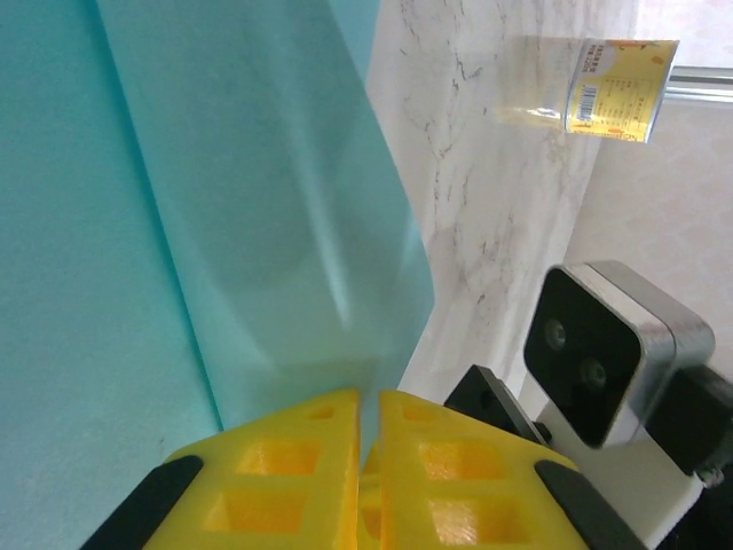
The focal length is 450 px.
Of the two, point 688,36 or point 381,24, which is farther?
point 688,36

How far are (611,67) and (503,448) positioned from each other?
0.361 m

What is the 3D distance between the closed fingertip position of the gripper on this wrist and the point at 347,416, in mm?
20

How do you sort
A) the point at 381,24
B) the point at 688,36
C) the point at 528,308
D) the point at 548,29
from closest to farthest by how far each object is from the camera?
the point at 381,24
the point at 548,29
the point at 528,308
the point at 688,36

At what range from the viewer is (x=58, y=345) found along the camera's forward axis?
68 mm

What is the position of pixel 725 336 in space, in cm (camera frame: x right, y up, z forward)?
(48.2, -8.4, 59.3)

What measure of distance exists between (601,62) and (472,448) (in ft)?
1.195

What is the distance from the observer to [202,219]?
0.239 ft

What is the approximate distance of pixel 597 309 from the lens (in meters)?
0.120

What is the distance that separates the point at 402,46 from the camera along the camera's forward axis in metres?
0.126

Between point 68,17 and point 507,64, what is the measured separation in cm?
19.4

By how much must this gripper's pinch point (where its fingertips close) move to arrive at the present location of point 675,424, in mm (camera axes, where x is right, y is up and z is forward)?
(76, -8, 16)

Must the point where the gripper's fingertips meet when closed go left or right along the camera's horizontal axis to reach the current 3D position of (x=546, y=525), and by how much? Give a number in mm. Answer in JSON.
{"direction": "right", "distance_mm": 20}

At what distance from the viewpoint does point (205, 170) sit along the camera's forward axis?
0.231 ft

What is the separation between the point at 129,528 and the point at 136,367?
0.120 ft

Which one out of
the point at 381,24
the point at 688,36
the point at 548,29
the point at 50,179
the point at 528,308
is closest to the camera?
the point at 50,179

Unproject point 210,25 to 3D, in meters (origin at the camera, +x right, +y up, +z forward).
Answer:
(-0.023, 0.036, 0.065)

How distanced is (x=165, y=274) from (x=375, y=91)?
7.5cm

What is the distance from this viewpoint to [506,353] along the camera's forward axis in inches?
17.25

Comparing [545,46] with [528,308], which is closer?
[545,46]

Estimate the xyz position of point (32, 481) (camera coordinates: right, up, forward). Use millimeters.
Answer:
(-53, -33, 70)

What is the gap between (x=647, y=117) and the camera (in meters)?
0.330

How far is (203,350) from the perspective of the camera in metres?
0.088

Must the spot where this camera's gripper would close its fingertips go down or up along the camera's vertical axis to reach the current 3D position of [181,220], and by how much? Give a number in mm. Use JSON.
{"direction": "up", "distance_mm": 38}

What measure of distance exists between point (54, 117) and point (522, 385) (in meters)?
0.716

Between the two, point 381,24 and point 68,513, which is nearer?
point 68,513

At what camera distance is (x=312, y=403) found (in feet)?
0.267
